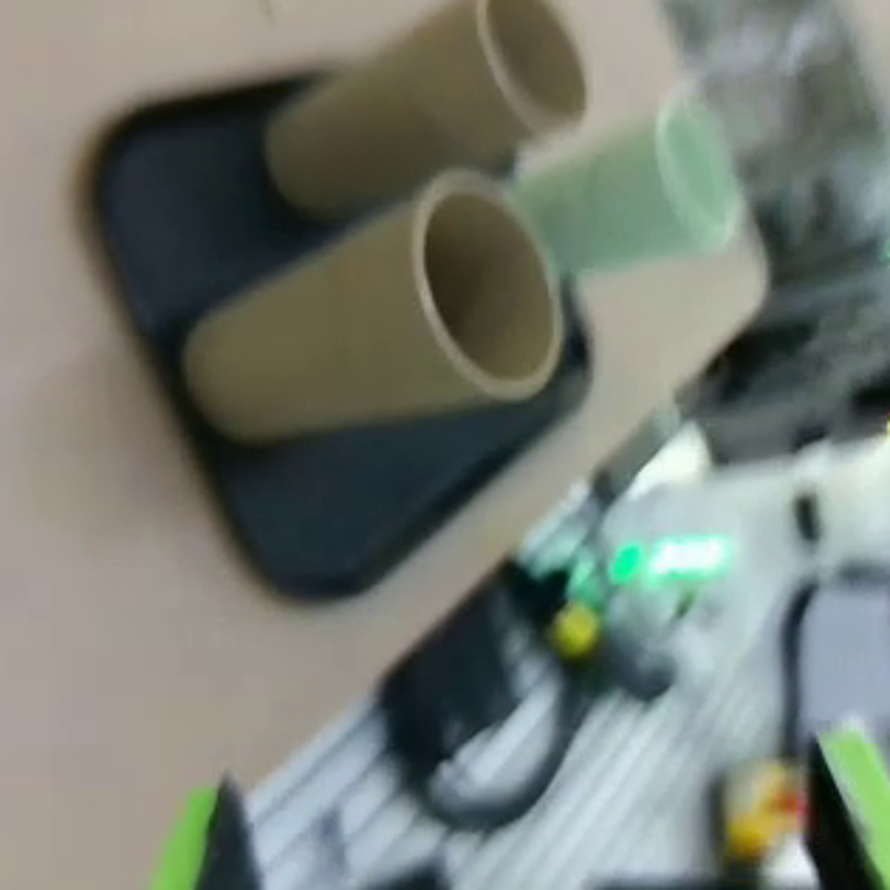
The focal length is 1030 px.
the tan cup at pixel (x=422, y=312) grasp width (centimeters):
7.6
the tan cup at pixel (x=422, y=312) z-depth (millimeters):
365
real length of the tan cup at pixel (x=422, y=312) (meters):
0.163
